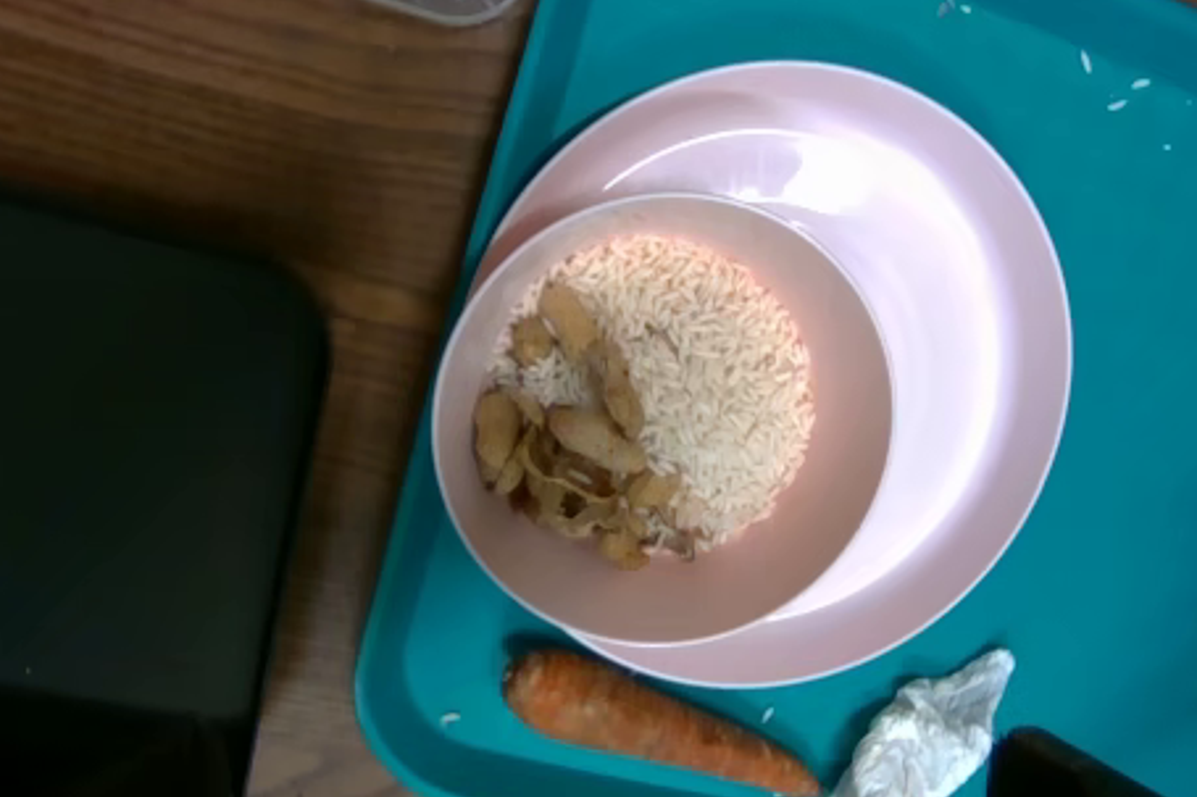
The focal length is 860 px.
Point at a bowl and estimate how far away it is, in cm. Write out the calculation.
Position in the image: (664, 603)
Endpoints: (432, 419), (890, 419)
Size in pixels = 890 - 432 = 458 px
Real size ≈ 12.1 cm
Depth = focal length · real size / size in pixels = 860 · 12.1 / 458 = 22.7 cm
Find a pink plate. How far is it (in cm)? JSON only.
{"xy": [808, 140], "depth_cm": 24.6}
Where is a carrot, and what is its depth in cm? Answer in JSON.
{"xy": [587, 706], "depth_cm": 26.5}
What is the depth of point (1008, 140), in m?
0.26
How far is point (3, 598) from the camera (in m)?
0.26
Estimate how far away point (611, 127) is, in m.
0.23
